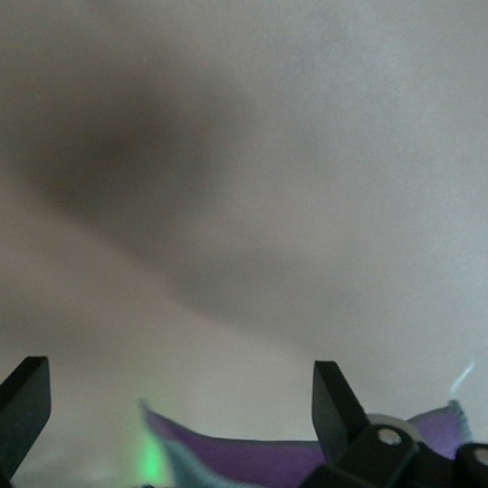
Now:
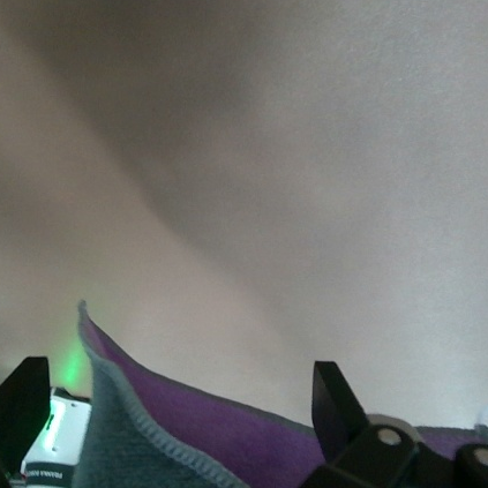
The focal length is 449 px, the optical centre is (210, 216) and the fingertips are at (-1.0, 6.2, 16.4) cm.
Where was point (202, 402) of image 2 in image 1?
[260, 449]
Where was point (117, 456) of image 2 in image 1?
out of view
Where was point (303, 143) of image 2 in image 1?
[274, 213]
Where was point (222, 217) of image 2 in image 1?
[233, 289]
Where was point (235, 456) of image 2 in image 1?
[292, 484]
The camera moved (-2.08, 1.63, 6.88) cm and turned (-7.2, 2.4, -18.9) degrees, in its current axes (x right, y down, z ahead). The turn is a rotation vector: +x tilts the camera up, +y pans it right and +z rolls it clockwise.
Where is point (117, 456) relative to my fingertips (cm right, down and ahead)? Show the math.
In image 1: out of view, so can't triangulate
Depth by eye ~ 14.9 cm
Right of the camera = (x - centre x) * depth / focal length = (117 - 210) * 14.9 / 449 = -3.1 cm
Down from the camera = (y - centre y) * depth / focal length = (456 - 216) * 14.9 / 449 = 8.0 cm
Offset = (right, down, depth) - fingertips = (-3.1, 8.0, 14.9) - (-1.0, 6.2, 16.4) = (-2.1, 1.8, -1.5) cm
If I closed now, would that point be between the fingertips? maybe
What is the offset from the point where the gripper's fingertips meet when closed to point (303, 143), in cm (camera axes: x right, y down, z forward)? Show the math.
In image 1: (274, 213)
Lens distortion: small
Corrected for the turn = (274, 213) rotated by (7.2, -2.4, 18.9) degrees = (262, 175)
Shift in x = 262 - 303 = -41 px
Pixels from centre = 262 - 210 = 52 px
Depth = (focal length * move right - pixels from centre * move ahead) / shift = (449 * (-2.08) - 52 * 6.88) / (-41) = (-933.92 - 357.76) / (-41) = -1291.68 / (-41) = 31.5 cm
Right of the camera = (x - centre x) * depth / focal length = (303 - 210) * 31.5 / 449 = 6.5 cm
Down from the camera = (y - centre y) * depth / focal length = (143 - 216) * 31.5 / 449 = -5.1 cm
Offset = (right, down, depth) - fingertips = (6.5, -5.1, 31.5) - (-1.0, 6.2, 16.4) = (7.5, -11.3, 15.1) cm
If I closed now, would that point be between the fingertips? no
